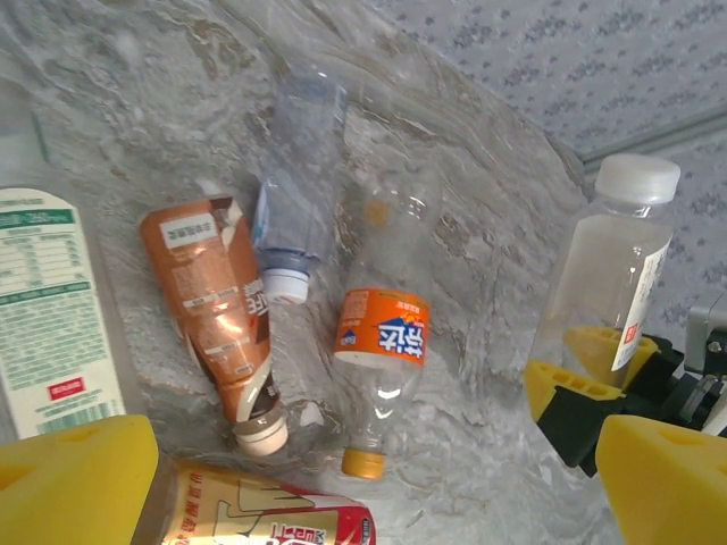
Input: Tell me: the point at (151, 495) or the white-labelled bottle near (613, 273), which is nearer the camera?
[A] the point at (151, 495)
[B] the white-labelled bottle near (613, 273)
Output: [A] the point at (151, 495)
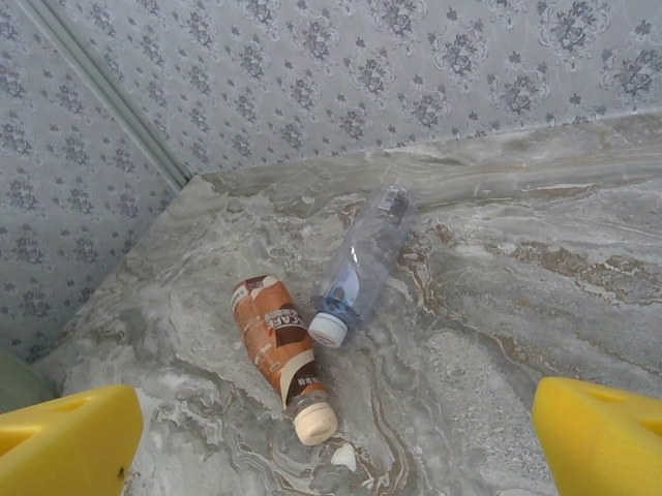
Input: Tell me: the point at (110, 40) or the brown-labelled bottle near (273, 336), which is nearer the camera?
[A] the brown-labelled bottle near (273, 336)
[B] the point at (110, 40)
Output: [A] the brown-labelled bottle near (273, 336)
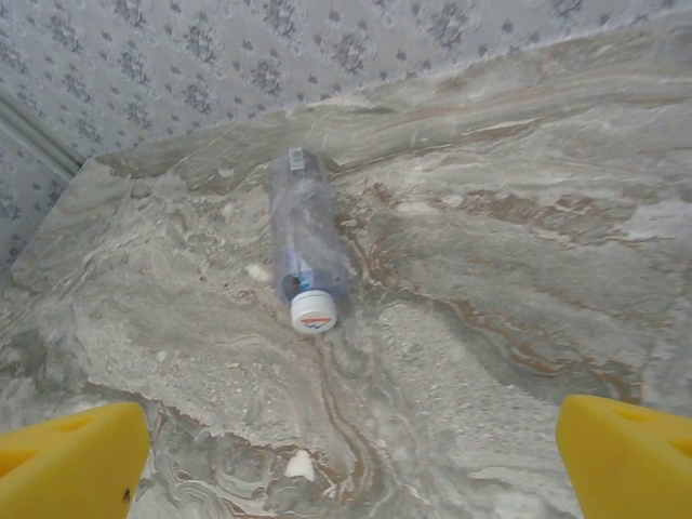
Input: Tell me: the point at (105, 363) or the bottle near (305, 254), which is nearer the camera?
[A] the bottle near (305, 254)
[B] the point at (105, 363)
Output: [A] the bottle near (305, 254)
